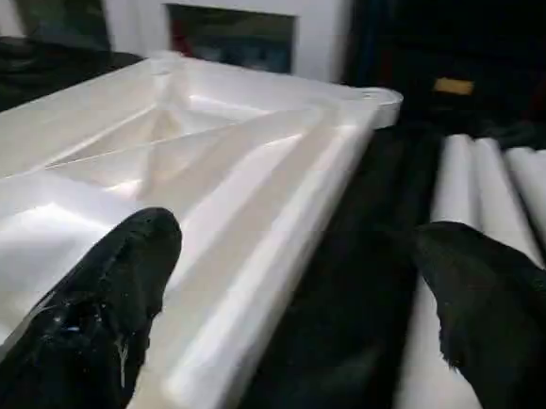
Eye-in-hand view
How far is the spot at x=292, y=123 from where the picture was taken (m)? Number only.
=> 0.435
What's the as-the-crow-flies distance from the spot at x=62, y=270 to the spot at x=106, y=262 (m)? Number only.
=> 0.229
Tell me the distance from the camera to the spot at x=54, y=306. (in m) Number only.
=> 0.057
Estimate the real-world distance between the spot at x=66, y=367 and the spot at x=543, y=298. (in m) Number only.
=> 0.078
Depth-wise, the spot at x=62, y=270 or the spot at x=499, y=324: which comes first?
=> spot at x=499, y=324
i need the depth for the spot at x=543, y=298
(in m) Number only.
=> 0.063
